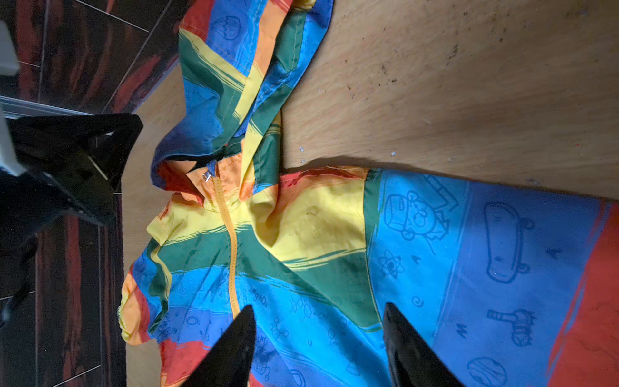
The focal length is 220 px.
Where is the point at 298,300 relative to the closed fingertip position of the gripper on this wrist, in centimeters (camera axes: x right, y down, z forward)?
(-1.3, 4.6, 11.2)

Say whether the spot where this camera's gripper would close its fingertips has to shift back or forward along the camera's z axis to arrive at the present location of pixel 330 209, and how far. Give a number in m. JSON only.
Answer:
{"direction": "forward", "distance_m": 0.080}

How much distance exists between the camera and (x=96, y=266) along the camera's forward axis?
0.636 metres

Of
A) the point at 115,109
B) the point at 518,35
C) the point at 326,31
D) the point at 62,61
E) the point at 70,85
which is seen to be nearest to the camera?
the point at 518,35

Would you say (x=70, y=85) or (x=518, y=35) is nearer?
(x=518, y=35)

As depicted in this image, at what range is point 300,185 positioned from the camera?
193 millimetres

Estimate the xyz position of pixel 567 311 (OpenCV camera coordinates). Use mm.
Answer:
(130, 56, 109)

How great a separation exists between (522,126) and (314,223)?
0.458 ft

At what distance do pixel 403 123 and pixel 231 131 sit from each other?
19.2 cm

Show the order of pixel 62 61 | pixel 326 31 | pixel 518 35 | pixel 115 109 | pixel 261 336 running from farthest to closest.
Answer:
1. pixel 115 109
2. pixel 62 61
3. pixel 261 336
4. pixel 326 31
5. pixel 518 35

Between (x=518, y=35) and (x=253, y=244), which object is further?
(x=253, y=244)

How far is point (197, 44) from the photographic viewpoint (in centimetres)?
24.9

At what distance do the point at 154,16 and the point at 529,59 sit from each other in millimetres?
479

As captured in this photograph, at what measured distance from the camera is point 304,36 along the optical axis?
0.659ft

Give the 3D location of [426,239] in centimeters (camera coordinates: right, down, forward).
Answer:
(7.9, 3.0, 14.8)

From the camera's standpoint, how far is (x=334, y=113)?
195 millimetres

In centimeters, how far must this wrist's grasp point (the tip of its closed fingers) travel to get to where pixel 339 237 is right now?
8.0

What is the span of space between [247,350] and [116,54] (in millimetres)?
568

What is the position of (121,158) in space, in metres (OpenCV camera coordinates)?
(-0.191, -0.031, 0.217)

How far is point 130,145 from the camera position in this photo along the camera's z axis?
226 millimetres

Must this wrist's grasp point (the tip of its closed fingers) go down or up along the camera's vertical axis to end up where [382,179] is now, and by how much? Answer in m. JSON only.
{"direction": "up", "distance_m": 0.060}

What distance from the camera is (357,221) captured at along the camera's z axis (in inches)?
6.71

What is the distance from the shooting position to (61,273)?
581 millimetres

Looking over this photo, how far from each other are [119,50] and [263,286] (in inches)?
19.41

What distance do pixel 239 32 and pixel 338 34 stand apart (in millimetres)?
101

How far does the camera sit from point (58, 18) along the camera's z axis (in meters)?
0.334

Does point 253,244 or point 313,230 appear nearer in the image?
point 313,230
